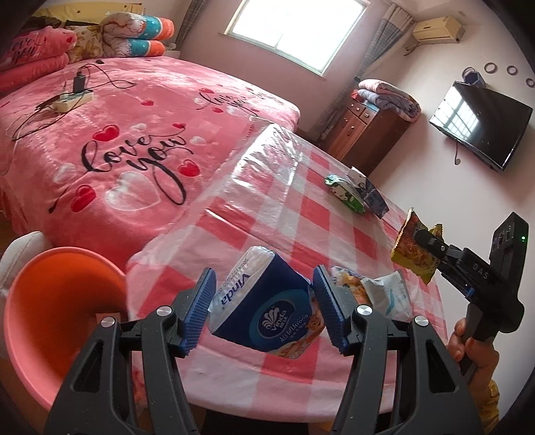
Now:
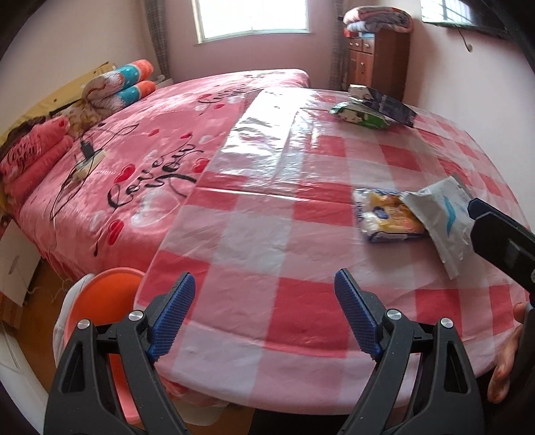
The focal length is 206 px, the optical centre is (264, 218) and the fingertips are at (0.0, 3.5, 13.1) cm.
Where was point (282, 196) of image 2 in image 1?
[281, 251]
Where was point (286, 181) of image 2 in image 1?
[284, 238]
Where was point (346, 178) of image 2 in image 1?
[326, 251]
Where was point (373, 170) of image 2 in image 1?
[345, 250]
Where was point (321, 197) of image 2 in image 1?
[308, 262]
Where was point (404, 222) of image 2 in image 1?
[359, 299]
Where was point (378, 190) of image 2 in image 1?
[348, 270]
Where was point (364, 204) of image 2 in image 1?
[338, 280]
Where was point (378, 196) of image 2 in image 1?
[348, 276]
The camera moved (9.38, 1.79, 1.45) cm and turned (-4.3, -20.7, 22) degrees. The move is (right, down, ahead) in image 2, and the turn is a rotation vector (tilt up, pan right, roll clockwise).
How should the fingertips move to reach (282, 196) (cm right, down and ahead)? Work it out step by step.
Same point in image 1: (281, 251)
Lens distortion: small
Corrected for the turn = (281, 251) rotated by (4.3, 20.7, -22) degrees = (369, 213)
Disparity in x = 369 − 282 = 87 px
Pixels from centre = 369 − 264 = 105 px
Depth = (focal length × move right − pixels from centre × move ahead) ÷ disparity = (206 × 9.38 − 105 × 1.45) ÷ 87 = (1932.28 − 152.25) ÷ 87 = 1780.03 ÷ 87 = 20.5 cm
Right of the camera = (x − centre x) × depth ÷ focal length = (282 − 264) × 20.5 ÷ 206 = 1.8 cm
Down from the camera = (y − centre y) × depth ÷ focal length = (196 − 218) × 20.5 ÷ 206 = -2.2 cm
Offset = (right, down, depth) − fingertips = (1.8, -2.2, 20.5) − (0.0, 3.5, 13.1) = (1.8, -5.7, 7.4) cm
Would closing now pinch that exact spot? no
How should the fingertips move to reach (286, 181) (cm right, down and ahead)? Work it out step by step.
Same point in image 1: (284, 238)
Lens distortion: small
Corrected for the turn = (284, 238) rotated by (4.3, 20.7, -22) degrees = (367, 199)
Disparity in x = 367 − 286 = 81 px
Pixels from centre = 367 − 264 = 103 px
Depth = (focal length × move right − pixels from centre × move ahead) ÷ disparity = (206 × 9.38 − 103 × 1.45) ÷ 81 = (1932.28 − 149.35) ÷ 81 = 1782.93 ÷ 81 = 22.0 cm
Right of the camera = (x − centre x) × depth ÷ focal length = (286 − 264) × 22.0 ÷ 206 = 2.3 cm
Down from the camera = (y − centre y) × depth ÷ focal length = (181 − 218) × 22.0 ÷ 206 = -4.0 cm
Offset = (right, down, depth) − fingertips = (2.3, -4.0, 22.0) − (0.0, 3.5, 13.1) = (2.3, -7.5, 8.9) cm
Would closing now pinch that exact spot? no
